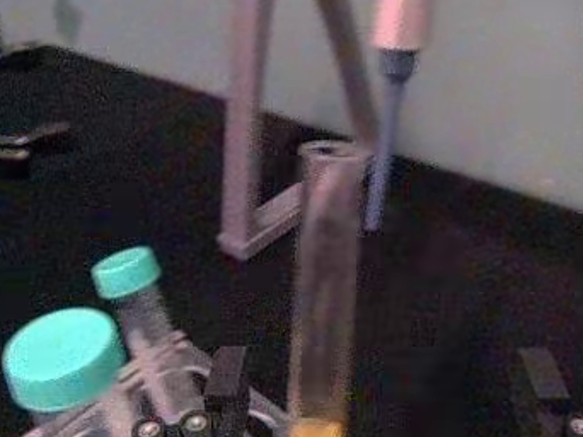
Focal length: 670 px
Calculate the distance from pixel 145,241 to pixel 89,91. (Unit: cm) About 31.2cm
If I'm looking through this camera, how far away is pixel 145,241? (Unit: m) About 0.488m
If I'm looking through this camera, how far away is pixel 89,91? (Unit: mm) About 735mm
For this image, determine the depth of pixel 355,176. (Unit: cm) About 18.7cm
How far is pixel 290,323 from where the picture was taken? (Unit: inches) About 15.9in
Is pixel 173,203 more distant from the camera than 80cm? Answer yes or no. No
